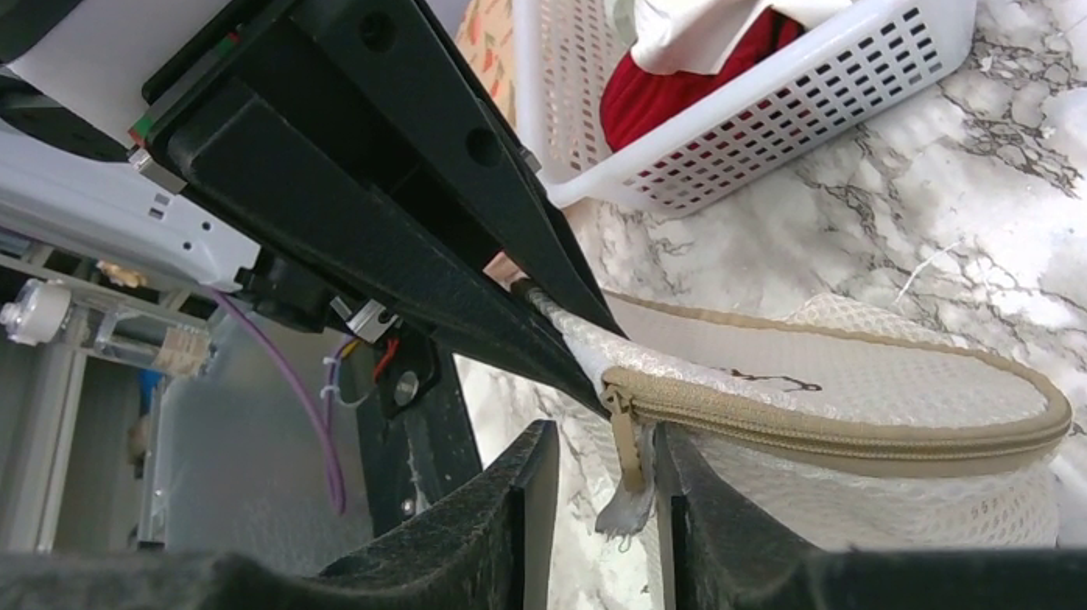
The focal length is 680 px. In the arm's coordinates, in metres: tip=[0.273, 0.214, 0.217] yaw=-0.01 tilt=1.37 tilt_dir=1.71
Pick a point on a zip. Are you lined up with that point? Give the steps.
Zip: pixel (843, 422)
Going straight down, the gripper lands at: (893, 545)
Offset right in the image ≈ 0.048 m (measured parallel to the ground, though from here the point appears left of the landing spot)
Offset up in the image ≈ -0.004 m
Image right, in the arm's axes = (cos(yaw), sin(yaw)) = (cos(-0.01), sin(-0.01)) = (1.000, -0.010)
Image up, in the arm's axes = (-sin(yaw), cos(yaw)) = (0.010, 1.000)
Move = offset right × image right + offset up × image up = 0.048 × (1.000, -0.010) + (-0.004) × (0.010, 1.000) = (0.048, -0.004) m
New position = tip + move = (0.273, 0.214) + (0.048, -0.004) = (0.321, 0.210) m
Distance to move = √(0.048² + (-0.004)²) = 0.048 m
Lined up (within 0.02 m)? 0.048 ≥ 0.02, so no
